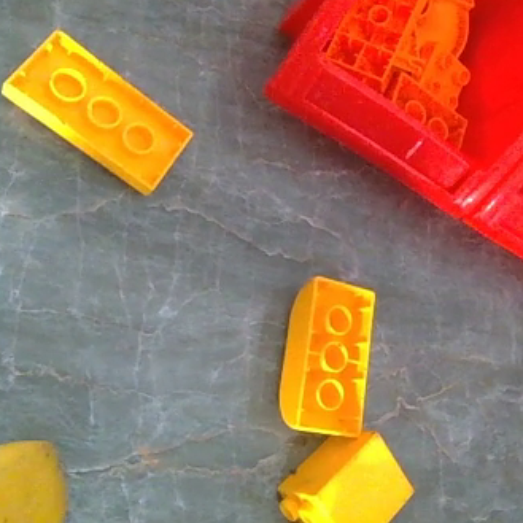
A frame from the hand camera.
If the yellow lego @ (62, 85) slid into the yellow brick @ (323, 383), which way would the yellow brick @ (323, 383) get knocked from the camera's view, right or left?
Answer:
right
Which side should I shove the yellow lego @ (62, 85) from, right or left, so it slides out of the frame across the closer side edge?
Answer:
right
